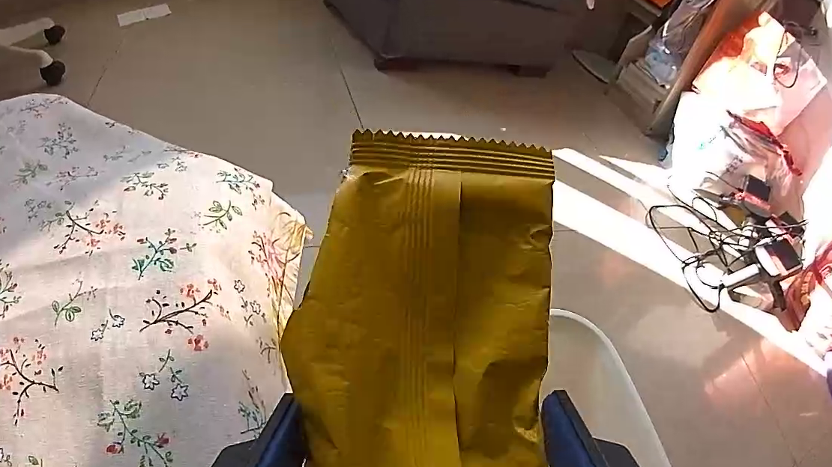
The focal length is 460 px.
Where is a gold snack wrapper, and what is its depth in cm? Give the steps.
Pixel: (427, 347)
Edges: (286, 370), (545, 372)
Size in pixels = √((545 - 286)² + (372 - 370)²) = 259 px
Real size ≈ 6.3 cm
Distance from the camera = focal length · real size / size in pixels = 460 · 6.3 / 259 = 11.2 cm
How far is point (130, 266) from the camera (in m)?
0.240
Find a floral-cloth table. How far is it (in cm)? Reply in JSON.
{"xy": [82, 257], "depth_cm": 23.5}
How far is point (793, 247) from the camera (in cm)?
79.5
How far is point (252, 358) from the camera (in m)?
0.255
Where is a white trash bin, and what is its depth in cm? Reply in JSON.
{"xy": [615, 385], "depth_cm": 29.4}
